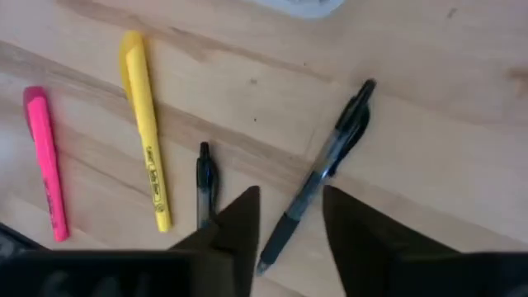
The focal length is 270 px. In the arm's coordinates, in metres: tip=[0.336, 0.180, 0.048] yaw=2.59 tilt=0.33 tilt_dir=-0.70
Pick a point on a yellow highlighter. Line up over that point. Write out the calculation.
Yellow highlighter: at (147, 140)
Spot straight below the gripper: (310, 157)
Offset right in the image: about -0.108 m
Offset up in the image: about 0.003 m
Image right, in the arm's axes = (cos(yaw), sin(yaw)) = (cos(2.59), sin(2.59)) = (-0.852, 0.524)
Image up, in the arm's axes = (-sin(yaw), cos(yaw)) = (-0.524, -0.852)
Move = offset right * image right + offset up * image up = -0.108 * (-0.852, 0.524) + 0.003 * (-0.524, -0.852) = (0.090, -0.059) m
Goal = tip + move = (0.336, 0.180) + (0.090, -0.059) = (0.426, 0.121) m
Length of the move = sqrt(0.090^2 + (-0.059)^2) = 0.108 m
Lined up before moving (within 0.02 m)? 0.108 >= 0.02, so no
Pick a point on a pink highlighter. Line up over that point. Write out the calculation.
Pink highlighter: at (45, 166)
Spot straight below the gripper: (310, 157)
Offset right in the image: about -0.216 m
Offset up in the image: about -0.028 m
Image right, in the arm's axes = (cos(yaw), sin(yaw)) = (cos(2.59), sin(2.59)) = (-0.852, 0.524)
Image up, in the arm's axes = (-sin(yaw), cos(yaw)) = (-0.524, -0.852)
Move = offset right * image right + offset up * image up = -0.216 * (-0.852, 0.524) + (-0.028) * (-0.524, -0.852) = (0.199, -0.089) m
Goal = tip + move = (0.336, 0.180) + (0.199, -0.089) = (0.535, 0.091) m
Length of the move = sqrt(0.199^2 + (-0.089)^2) = 0.218 m
Lined up before moving (within 0.02 m)? 0.218 >= 0.02, so no
